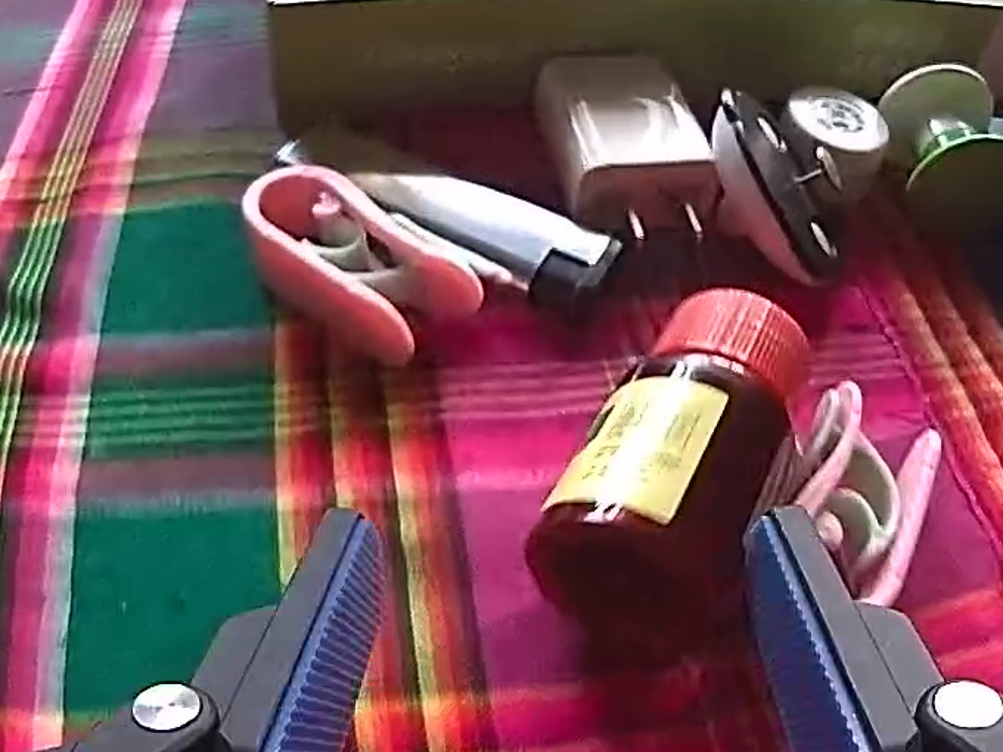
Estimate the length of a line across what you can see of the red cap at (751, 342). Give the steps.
Actual span: about 2.5 cm
Opposite edges: (673, 313), (809, 364)
Span in the image = sqrt((809 - 673)^2 + (364 - 313)^2) = 145 px
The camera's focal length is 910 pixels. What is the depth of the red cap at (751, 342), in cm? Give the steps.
Distance from the camera = focal length * actual span / span in the image = 910 * 2.5 / 145 = 15.7 cm
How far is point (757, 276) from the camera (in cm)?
19.8
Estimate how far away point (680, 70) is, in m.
0.226
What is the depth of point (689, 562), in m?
0.119
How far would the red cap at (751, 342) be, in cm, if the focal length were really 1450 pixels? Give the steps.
Distance from the camera = focal length * actual span / span in the image = 1450 * 2.5 / 145 = 25.0 cm
